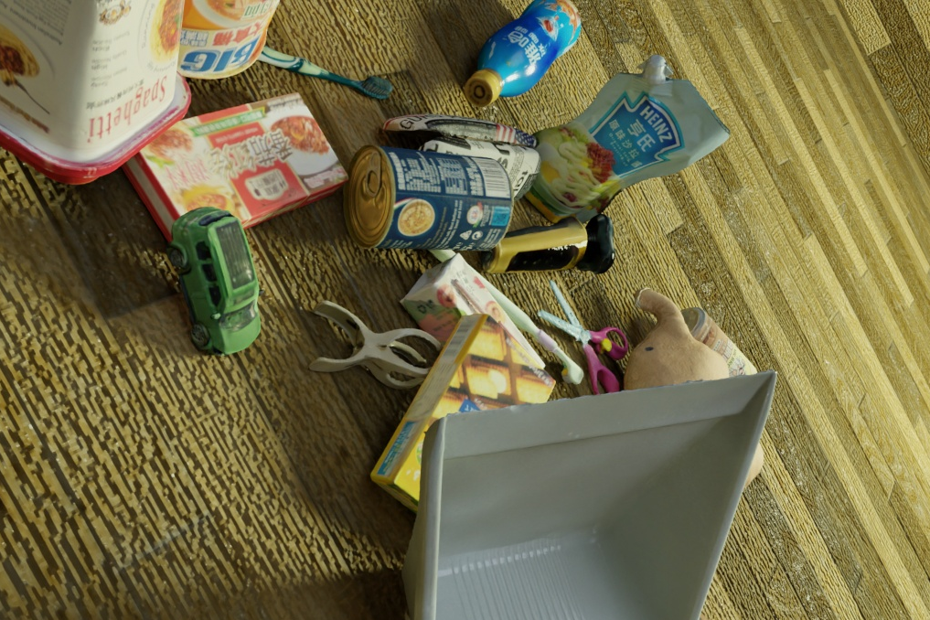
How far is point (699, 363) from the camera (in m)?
0.775
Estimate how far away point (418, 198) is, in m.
0.602
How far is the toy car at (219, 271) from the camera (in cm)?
50.4
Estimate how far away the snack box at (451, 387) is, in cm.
59.4
